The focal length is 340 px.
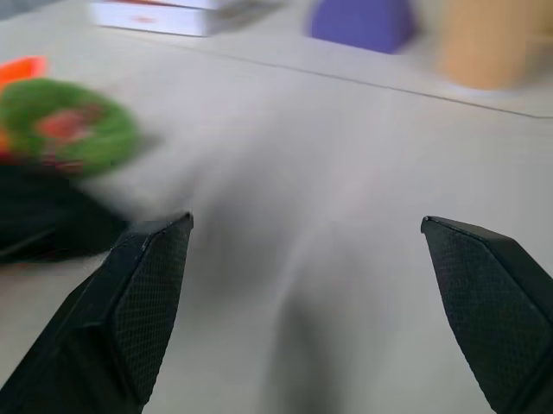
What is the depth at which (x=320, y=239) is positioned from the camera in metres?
0.16

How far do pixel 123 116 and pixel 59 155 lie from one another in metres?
0.05

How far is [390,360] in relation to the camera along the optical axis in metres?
0.12

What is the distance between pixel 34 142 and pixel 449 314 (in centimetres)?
22.2

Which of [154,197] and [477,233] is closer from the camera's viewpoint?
[477,233]

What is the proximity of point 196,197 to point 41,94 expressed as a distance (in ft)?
0.36

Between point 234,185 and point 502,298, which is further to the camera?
point 234,185

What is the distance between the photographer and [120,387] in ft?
0.20

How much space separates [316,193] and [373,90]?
0.12 metres

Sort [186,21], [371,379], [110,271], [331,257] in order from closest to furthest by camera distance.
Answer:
[110,271], [371,379], [331,257], [186,21]

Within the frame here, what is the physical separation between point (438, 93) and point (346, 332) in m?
0.20

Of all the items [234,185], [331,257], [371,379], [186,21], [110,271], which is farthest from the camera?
[186,21]

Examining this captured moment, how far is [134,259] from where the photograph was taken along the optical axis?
0.221ft

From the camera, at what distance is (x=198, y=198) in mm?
189

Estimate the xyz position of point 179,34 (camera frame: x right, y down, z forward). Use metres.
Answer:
(-0.110, -0.202, 0.400)

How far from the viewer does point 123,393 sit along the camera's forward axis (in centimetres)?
6.2

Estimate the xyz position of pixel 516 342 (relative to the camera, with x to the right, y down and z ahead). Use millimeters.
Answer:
(45, 26, 62)

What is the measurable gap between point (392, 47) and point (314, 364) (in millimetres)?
285

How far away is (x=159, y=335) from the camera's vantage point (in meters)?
0.07

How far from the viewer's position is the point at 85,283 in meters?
0.06

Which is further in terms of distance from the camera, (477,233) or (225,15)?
(225,15)

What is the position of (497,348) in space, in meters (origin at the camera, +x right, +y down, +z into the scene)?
(0.045, 0.029, 0.067)

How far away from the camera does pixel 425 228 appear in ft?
0.34
